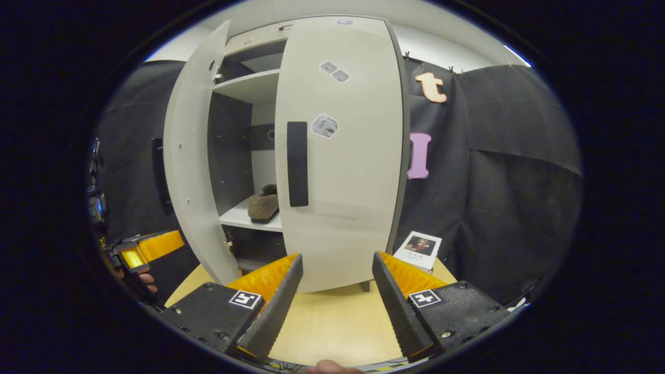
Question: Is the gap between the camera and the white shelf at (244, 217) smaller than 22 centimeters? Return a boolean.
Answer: False

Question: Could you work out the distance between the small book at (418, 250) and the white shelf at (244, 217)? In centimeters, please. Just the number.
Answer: 69.3

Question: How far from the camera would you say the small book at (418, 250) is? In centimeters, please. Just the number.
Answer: 62.2

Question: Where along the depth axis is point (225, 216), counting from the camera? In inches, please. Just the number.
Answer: 16.8

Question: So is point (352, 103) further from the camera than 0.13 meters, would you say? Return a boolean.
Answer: True

